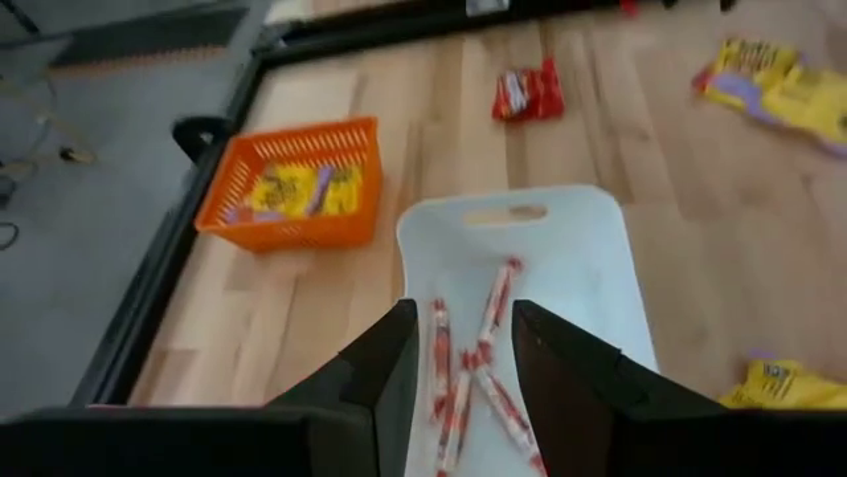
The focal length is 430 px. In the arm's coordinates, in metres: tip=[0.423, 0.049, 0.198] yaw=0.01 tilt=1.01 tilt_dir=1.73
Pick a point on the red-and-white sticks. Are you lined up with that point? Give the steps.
Red-and-white sticks: at (466, 378)
Going straight down, the gripper lands at: (519, 460)
Offset right in the picture: about -0.028 m
Offset up in the picture: about 0.050 m
Picture right, in the arm's axes = (cos(yaw), sin(yaw)) = (cos(0.01), sin(0.01)) = (1.000, 0.010)
Picture up, in the arm's axes = (-sin(yaw), cos(yaw)) = (-0.010, 1.000)
Move = offset right * picture right + offset up * picture up = -0.028 * (1.000, 0.010) + 0.050 * (-0.010, 1.000) = (-0.029, 0.050) m
Goal = tip + move = (0.423, 0.049) + (-0.029, 0.050) = (0.394, 0.099) m
Distance to move = sqrt((-0.029)^2 + 0.050^2) = 0.058 m
Lined up (within 0.02 m)? 0.058 >= 0.02, so no
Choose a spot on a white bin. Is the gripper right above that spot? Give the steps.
White bin: at (602, 252)
Going straight down, the gripper lands at: (519, 460)
Offset right in the picture: about 0.072 m
Offset up in the picture: about 0.115 m
Picture right, in the arm's axes = (cos(yaw), sin(yaw)) = (cos(0.01), sin(0.01)) = (1.000, 0.010)
Picture up, in the arm's axes = (-sin(yaw), cos(yaw)) = (-0.010, 1.000)
Move = offset right * picture right + offset up * picture up = 0.072 * (1.000, 0.010) + 0.115 * (-0.010, 1.000) = (0.071, 0.116) m
Goal = tip + move = (0.423, 0.049) + (0.071, 0.116) = (0.494, 0.165) m
Distance to move = sqrt(0.071^2 + 0.116^2) = 0.136 m
Lined up (within 0.02 m)? 0.136 >= 0.02, so no
